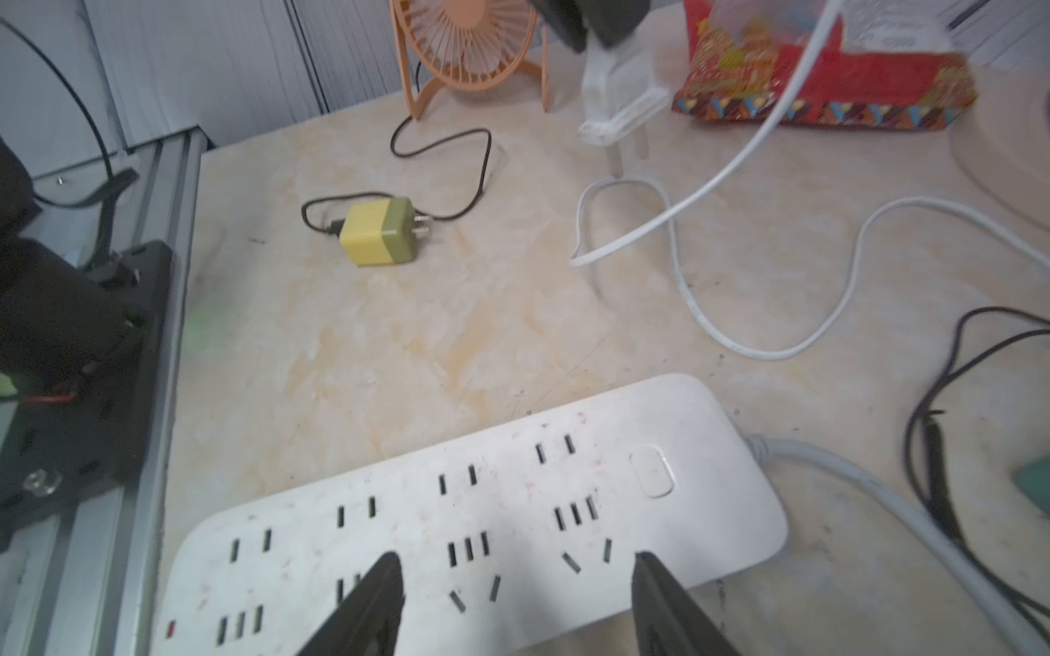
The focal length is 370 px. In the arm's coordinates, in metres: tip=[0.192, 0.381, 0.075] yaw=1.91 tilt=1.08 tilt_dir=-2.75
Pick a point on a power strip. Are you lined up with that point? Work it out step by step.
Power strip: at (483, 499)
Where the gripper would land if lowered vertically: (534, 569)
Gap right in the picture ≈ -0.019 m
Gap up in the picture ≈ 0.022 m
Picture right, in the arm's axes = (cos(yaw), sin(yaw)) = (cos(1.91), sin(1.91)) = (-0.333, 0.943)
Picture up, in the arm's axes = (-sin(yaw), cos(yaw)) = (-0.943, -0.333)
Move = gap right × picture right + gap up × picture up = -0.019 × (-0.333, 0.943) + 0.022 × (-0.943, -0.333) = (-0.014, -0.025) m
Goal = tip + move = (0.192, 0.381) + (-0.014, -0.025) = (0.178, 0.356) m
Length of the move = √((-0.014)² + (-0.025)²) = 0.029 m
Lined up (within 0.02 m)? 0.029 ≥ 0.02, so no
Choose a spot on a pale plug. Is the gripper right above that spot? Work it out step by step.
Pale plug: at (619, 97)
Where the gripper would land if lowered vertically: (534, 569)
Gap right in the picture ≈ 0.036 m
Gap up in the picture ≈ 0.110 m
Picture right, in the arm's axes = (cos(yaw), sin(yaw)) = (cos(1.91), sin(1.91)) = (-0.333, 0.943)
Picture up, in the arm's axes = (-sin(yaw), cos(yaw)) = (-0.943, -0.333)
Move = gap right × picture right + gap up × picture up = 0.036 × (-0.333, 0.943) + 0.110 × (-0.943, -0.333) = (-0.116, -0.003) m
Goal = tip + move = (0.192, 0.381) + (-0.116, -0.003) = (0.076, 0.378) m
Length of the move = √((-0.116)² + (-0.003)²) = 0.116 m
Lined up (within 0.02 m)? 0.116 ≥ 0.02, so no
